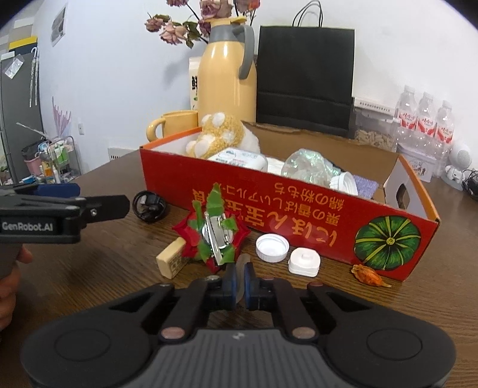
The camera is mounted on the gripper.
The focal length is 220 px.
[request] If this photo were printed as a transparency, would the purple cloth near (367, 187) appear on the left or right when viewed face-down?
[reply] left
[request] To move the purple cloth near (367, 187) off the picture by the shortest route, should it be slid left or right?
[reply] right
